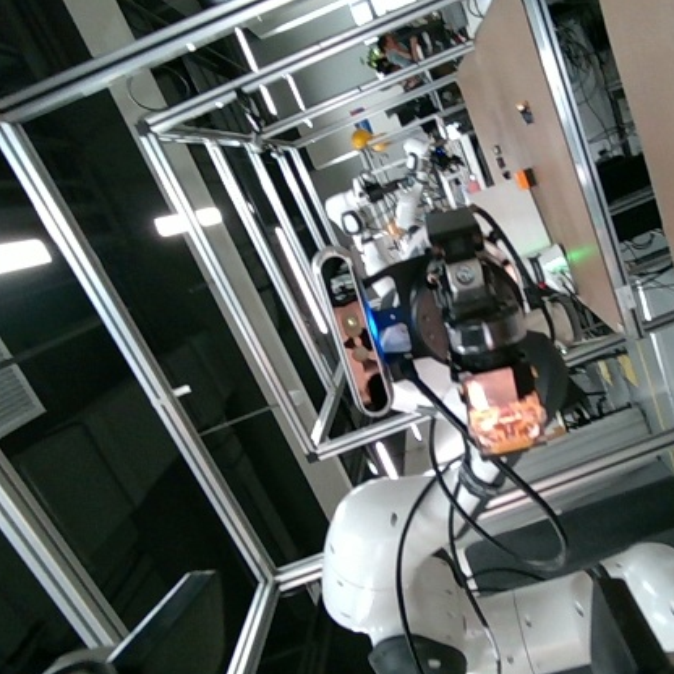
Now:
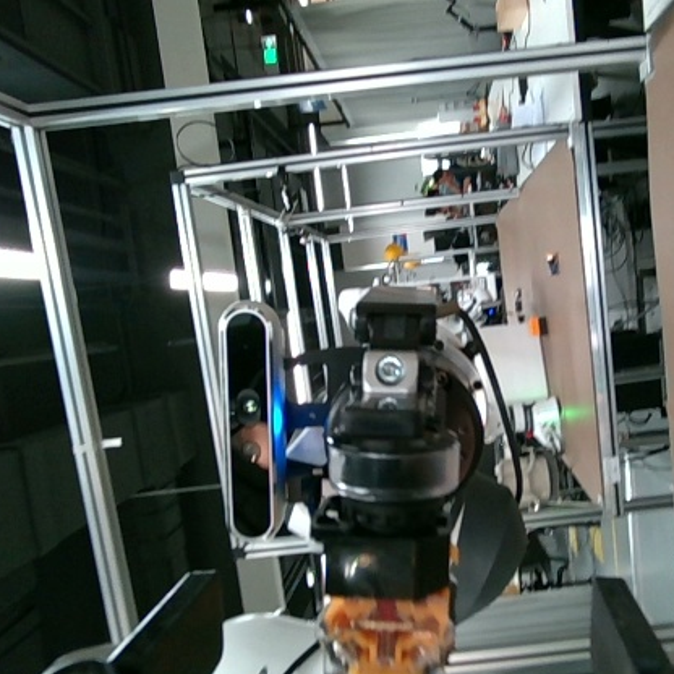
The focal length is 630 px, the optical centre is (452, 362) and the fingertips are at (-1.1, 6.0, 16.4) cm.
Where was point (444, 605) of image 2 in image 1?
[536, 399]
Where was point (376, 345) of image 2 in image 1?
[449, 260]
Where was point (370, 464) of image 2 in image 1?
[475, 332]
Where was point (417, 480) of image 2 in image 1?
[505, 334]
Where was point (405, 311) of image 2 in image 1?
[461, 233]
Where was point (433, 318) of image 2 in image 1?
[480, 230]
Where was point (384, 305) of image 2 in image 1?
[447, 233]
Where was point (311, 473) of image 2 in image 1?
[404, 358]
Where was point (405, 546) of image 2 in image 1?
[506, 372]
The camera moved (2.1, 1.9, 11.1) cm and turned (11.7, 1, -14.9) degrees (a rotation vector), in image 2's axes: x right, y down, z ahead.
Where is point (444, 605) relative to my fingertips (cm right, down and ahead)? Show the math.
In image 1: (536, 399)
Lens distortion: small
With the camera's turn undone = (536, 399) rotated by (-11.7, -1, 14.9) degrees = (498, 550)
Shift in y = 550 - 605 = -55 px
Pixels from centre = 550 - 362 = 188 px
Depth = (focal length * move down - pixels from centre * move ahead) / shift = (630 * 1.9 - 188 * 11.1) / (-55) = (1197 - 2086.8) / (-55) = -889.8 / (-55) = 16.2 cm
Right of the camera = (x - centre x) * depth / focal length = (444 - 452) * 16.2 / 630 = -0.2 cm
Down from the camera = (y - centre y) * depth / focal length = (605 - 362) * 16.2 / 630 = 6.2 cm
Offset = (right, down, depth) - fingertips = (-0.2, 6.2, 16.2) - (-1.1, 6.0, 16.4) = (0.9, 0.2, -0.2) cm
If I closed now, would that point be between the fingertips? yes
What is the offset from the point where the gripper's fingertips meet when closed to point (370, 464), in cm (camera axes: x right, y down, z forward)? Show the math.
In image 1: (475, 332)
Lens distortion: small
With the camera's turn undone = (475, 332) rotated by (-11.7, -1, 14.9) degrees = (454, 466)
Shift in x = 454 - 370 = 84 px
Pixels from centre = 454 - 452 = 2 px
Depth = (focal length * move right - pixels from centre * move ahead) / shift = (630 * 2.1 - 2 * 11.1) / 84 = (1323 - 22.2) / 84 = 1300.8 / 84 = 15.5 cm
Right of the camera = (x - centre x) * depth / focal length = (370 - 452) * 15.5 / 630 = -2.0 cm
Down from the camera = (y - centre y) * depth / focal length = (464 - 362) * 15.5 / 630 = 2.5 cm
Offset = (right, down, depth) - fingertips = (-2.0, 2.5, 15.5) - (-1.1, 6.0, 16.4) = (-0.9, -3.5, -0.9) cm
If I closed now, would that point be between the fingertips? no
